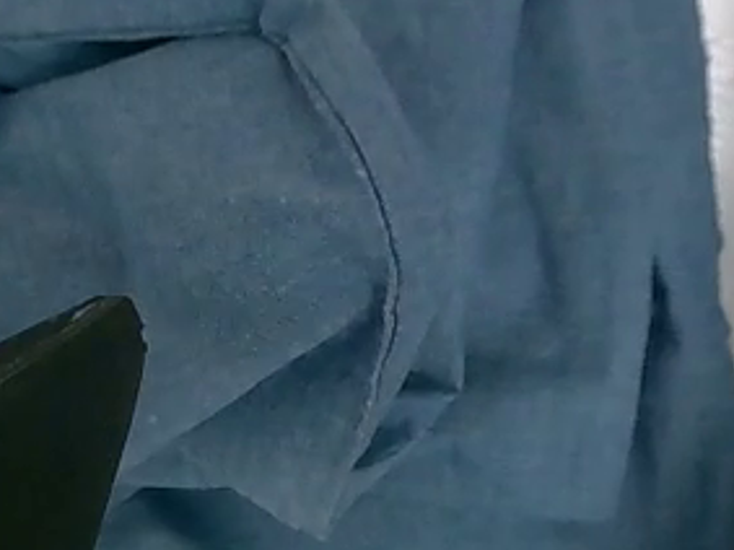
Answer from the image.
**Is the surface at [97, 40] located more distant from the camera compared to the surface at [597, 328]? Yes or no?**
no

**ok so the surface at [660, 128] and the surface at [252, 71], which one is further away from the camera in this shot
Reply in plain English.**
Of the surface at [660, 128] and the surface at [252, 71], the more distant from the viewpoint is the surface at [660, 128].

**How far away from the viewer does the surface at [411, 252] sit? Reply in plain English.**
The range from the camera to the surface at [411, 252] is 21.2 centimetres.

